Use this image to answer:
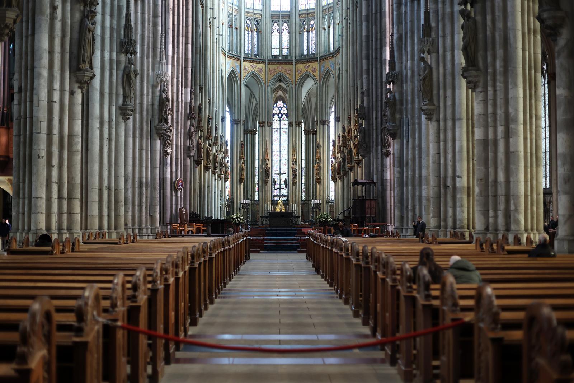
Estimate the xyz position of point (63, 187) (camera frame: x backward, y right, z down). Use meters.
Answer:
(-14.78, -5.69, -0.11)

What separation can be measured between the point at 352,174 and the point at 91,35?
2782cm

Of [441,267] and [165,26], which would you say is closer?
[441,267]

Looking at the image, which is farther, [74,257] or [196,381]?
[74,257]

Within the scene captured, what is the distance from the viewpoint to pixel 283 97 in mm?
58719

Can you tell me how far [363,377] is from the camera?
236 inches

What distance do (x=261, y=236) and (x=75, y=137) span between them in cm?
1779

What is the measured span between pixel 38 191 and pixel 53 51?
3.53 meters

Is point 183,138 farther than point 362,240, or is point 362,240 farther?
point 183,138

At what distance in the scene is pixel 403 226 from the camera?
1053 inches

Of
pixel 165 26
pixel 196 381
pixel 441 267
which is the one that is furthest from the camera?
pixel 165 26

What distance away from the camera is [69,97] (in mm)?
15203

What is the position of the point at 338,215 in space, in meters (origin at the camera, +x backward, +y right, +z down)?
(-40.28, 3.57, 1.67)

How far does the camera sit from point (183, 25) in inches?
1427

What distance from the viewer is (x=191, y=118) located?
34.8 meters

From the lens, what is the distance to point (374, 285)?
325 inches

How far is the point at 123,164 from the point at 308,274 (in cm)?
801

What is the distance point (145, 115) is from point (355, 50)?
2103 cm

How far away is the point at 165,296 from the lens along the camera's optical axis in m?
6.69

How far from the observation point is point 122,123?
820 inches

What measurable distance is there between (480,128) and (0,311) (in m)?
13.4

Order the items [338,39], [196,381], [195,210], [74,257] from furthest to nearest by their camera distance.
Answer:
[338,39] → [195,210] → [74,257] → [196,381]

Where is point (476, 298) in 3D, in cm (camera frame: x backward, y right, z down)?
(-413, 135, 76)
